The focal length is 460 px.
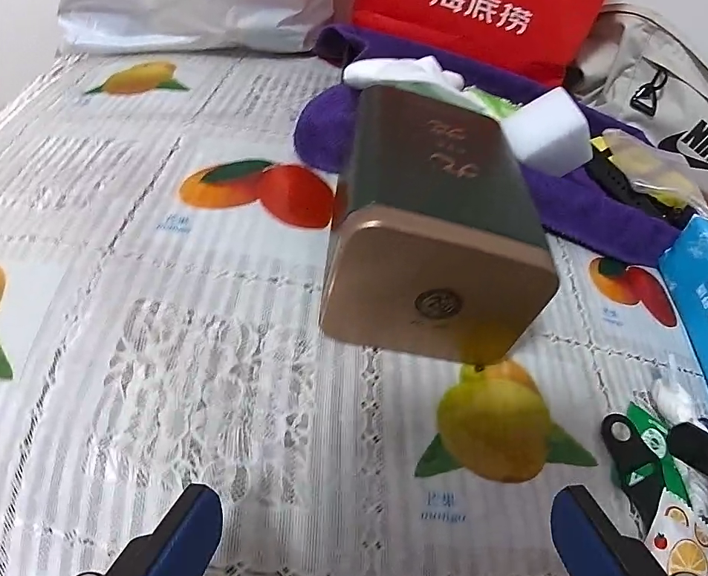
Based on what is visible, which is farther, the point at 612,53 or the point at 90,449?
the point at 612,53

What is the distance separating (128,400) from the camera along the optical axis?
143 mm

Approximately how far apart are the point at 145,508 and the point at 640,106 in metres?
0.545

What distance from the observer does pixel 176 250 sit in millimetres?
195

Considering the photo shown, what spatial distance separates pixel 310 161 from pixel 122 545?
0.211 meters

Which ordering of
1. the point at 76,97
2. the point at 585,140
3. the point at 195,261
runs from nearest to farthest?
the point at 195,261
the point at 585,140
the point at 76,97

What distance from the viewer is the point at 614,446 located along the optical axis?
0.174 meters

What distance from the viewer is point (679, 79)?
0.380 meters

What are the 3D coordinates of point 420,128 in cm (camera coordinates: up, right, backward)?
(7.0, 2.8, -19.1)

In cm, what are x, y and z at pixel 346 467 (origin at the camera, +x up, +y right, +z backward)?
(-6.0, -0.3, -14.6)

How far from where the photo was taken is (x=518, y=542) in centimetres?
13.8

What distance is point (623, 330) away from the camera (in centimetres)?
23.5

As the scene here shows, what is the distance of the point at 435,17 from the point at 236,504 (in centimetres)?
42.6

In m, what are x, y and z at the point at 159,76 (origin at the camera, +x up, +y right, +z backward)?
(0.170, -0.152, -0.308)

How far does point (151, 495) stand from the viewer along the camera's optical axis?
0.406 feet

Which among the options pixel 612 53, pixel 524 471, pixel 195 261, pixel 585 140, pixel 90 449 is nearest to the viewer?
pixel 90 449

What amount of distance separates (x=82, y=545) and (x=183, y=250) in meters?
0.129

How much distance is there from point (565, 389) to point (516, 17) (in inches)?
14.17

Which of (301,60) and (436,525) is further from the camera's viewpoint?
(301,60)

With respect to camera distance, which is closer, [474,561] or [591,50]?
[474,561]

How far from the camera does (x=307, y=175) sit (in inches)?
9.90

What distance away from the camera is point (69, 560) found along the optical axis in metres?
0.102

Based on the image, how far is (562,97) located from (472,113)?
0.210ft
